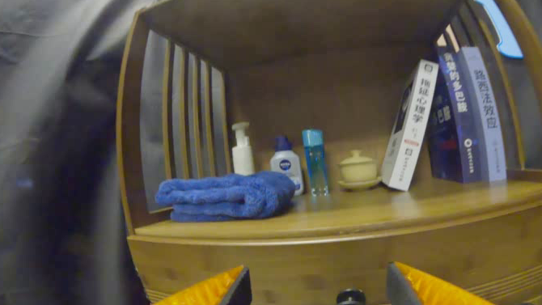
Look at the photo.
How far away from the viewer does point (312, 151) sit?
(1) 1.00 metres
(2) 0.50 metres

(2) 0.50 metres

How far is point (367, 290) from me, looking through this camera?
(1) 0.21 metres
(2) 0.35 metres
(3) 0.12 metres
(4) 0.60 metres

(1) 0.21 metres

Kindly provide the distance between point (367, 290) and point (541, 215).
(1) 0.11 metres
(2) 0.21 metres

(2) 0.21 metres

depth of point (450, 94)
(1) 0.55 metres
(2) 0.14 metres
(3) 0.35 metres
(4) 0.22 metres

(3) 0.35 metres

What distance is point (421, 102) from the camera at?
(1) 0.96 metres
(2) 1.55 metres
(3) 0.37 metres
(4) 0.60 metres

(3) 0.37 metres

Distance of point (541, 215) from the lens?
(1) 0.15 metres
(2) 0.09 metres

(1) 0.15 metres

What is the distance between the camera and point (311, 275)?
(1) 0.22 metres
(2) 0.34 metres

(1) 0.22 metres

